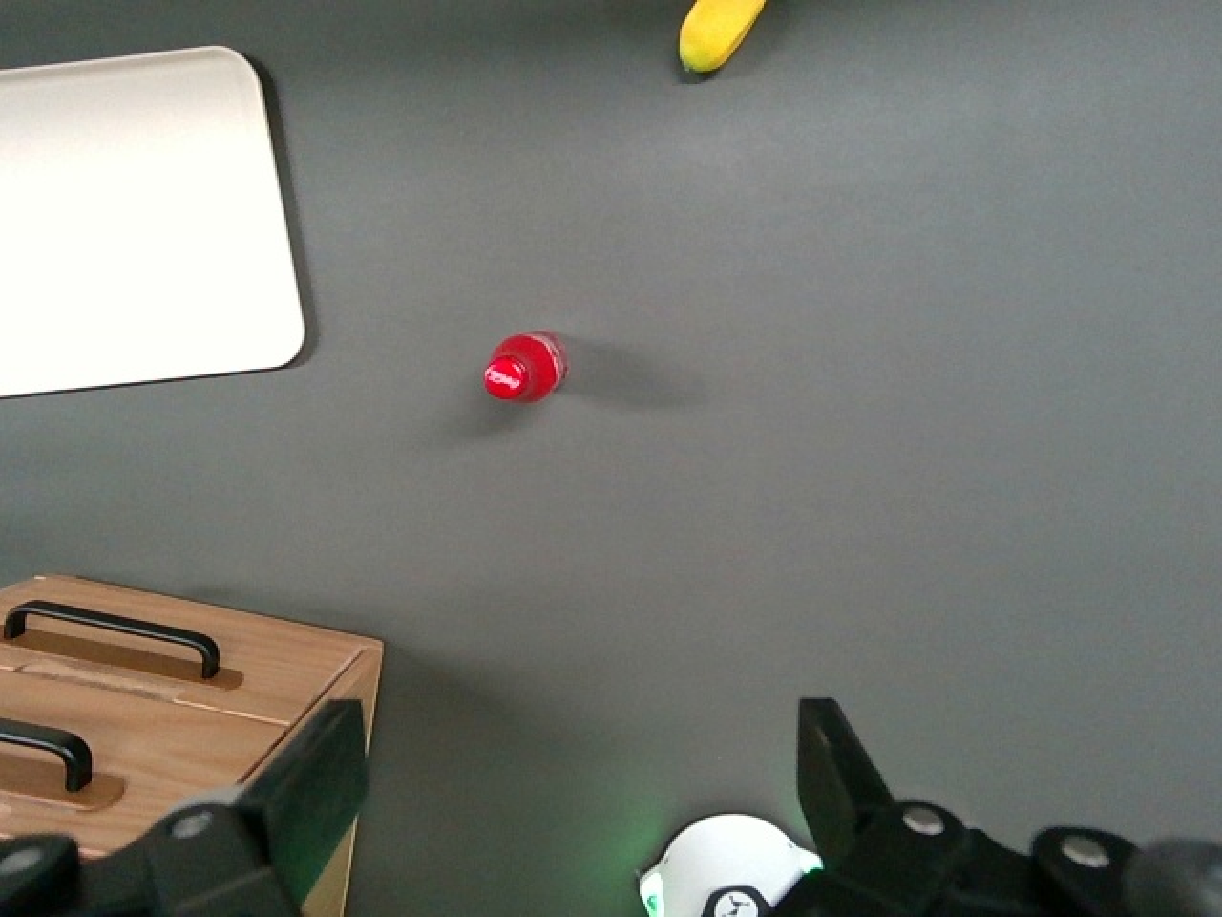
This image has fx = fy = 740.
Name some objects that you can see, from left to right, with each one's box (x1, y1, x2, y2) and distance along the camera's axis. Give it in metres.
- wooden drawer box: [0, 577, 382, 917]; 0.498 m
- white tray: [0, 48, 304, 397]; 0.628 m
- red bottle: [483, 331, 569, 403]; 0.509 m

